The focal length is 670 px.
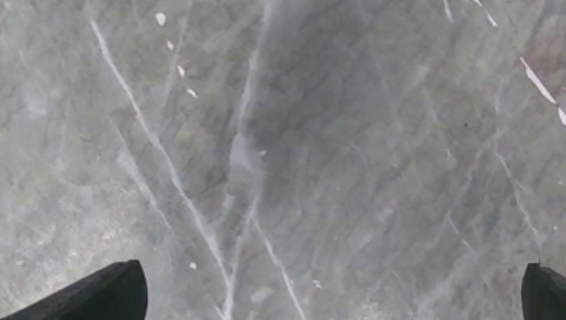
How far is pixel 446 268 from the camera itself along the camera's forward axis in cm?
27.4

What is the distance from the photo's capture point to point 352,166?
26.9cm

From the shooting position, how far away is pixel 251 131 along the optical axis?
0.27 meters

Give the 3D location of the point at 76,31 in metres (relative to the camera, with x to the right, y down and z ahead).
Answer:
(-0.076, -0.047, 0.259)

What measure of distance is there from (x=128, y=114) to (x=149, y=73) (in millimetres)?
18

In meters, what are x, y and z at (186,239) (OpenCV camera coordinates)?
(-0.037, 0.031, 0.266)

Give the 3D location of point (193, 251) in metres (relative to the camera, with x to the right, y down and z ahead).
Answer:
(-0.035, 0.036, 0.267)

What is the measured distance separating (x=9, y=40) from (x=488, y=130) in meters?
0.19

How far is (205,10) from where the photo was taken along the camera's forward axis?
0.26 meters

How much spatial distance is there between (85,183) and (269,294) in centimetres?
8.3

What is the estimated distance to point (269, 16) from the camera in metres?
0.26

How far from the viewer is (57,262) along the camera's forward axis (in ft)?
0.86

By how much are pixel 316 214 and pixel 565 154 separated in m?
0.11

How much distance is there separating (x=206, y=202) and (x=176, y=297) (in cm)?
4.0

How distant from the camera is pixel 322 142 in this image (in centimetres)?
26.7

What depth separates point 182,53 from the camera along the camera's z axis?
26.2 cm

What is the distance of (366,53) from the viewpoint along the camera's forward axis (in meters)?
0.27

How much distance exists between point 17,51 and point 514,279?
21.7 centimetres
